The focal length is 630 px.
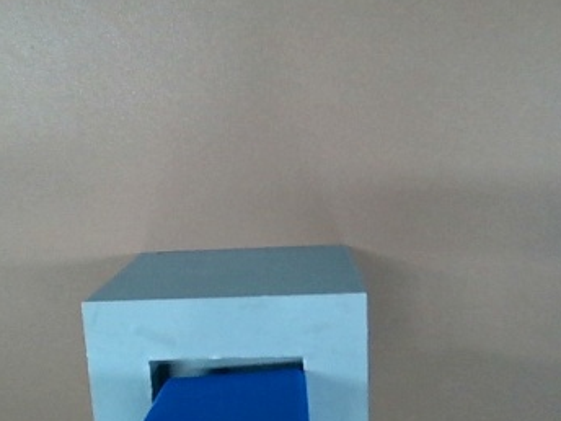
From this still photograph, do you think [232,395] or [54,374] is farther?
[54,374]

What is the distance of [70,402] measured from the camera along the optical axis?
0.938ft

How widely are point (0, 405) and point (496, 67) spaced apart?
26.8cm

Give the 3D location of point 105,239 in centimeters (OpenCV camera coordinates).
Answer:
(-7.7, 1.3, 27.5)

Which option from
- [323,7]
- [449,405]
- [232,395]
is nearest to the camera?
[232,395]

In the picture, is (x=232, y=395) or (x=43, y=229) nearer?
(x=232, y=395)

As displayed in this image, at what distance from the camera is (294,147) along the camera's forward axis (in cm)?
26.9

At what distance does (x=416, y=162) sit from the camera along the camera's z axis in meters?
0.268

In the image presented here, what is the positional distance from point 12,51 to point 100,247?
0.297ft

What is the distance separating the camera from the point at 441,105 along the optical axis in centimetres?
26.5

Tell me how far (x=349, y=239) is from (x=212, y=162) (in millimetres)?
68

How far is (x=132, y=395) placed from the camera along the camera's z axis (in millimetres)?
200

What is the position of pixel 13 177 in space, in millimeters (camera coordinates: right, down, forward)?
(-117, -15, 272)

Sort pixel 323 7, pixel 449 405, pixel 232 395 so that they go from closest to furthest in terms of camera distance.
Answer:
pixel 232 395
pixel 323 7
pixel 449 405

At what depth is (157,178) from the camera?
271mm

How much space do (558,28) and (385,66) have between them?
71mm

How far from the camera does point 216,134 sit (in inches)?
10.57

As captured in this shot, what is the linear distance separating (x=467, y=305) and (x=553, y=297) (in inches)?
1.48

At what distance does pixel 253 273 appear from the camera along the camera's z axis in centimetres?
22.9

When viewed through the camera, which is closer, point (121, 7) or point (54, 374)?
point (121, 7)

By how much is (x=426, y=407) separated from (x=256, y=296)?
129 millimetres

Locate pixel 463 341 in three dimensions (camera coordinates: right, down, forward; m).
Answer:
(0.081, 0.059, 0.278)

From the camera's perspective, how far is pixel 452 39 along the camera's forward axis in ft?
0.859
